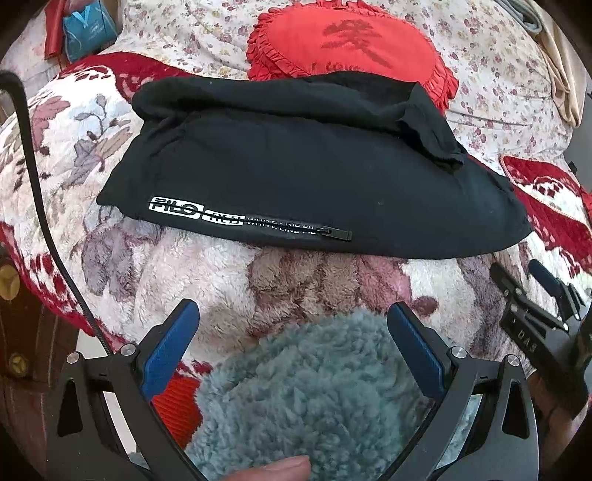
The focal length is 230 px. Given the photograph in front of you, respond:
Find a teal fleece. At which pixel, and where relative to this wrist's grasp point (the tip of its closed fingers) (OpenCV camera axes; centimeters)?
[307, 392], offset (0.7, 3.5, -4.2)

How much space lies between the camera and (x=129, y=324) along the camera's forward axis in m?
0.138

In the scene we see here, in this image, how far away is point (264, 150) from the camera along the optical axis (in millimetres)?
186

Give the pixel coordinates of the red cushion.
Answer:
(352, 41)

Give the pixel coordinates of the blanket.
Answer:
[122,266]

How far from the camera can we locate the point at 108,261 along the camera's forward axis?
148mm

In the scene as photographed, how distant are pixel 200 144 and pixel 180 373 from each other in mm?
187

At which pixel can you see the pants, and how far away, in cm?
(315, 174), 18.3 cm

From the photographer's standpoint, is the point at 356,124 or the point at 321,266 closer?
the point at 321,266

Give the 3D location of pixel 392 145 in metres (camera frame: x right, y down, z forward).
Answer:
(0.113, -0.110, 0.227)

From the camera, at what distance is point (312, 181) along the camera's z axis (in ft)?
0.586

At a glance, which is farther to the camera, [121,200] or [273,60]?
[273,60]

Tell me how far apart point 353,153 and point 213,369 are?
0.717 feet

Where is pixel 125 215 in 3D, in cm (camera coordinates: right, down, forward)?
(-14.7, -2.3, 15.9)

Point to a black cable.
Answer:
[41, 207]

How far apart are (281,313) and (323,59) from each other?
1.167ft

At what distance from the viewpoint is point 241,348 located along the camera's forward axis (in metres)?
0.138

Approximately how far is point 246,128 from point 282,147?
4.3 centimetres

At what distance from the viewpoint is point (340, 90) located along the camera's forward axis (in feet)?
0.744

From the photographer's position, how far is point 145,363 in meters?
0.059

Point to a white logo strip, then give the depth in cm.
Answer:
[207, 217], 15.3 cm

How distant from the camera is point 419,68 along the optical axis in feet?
0.898
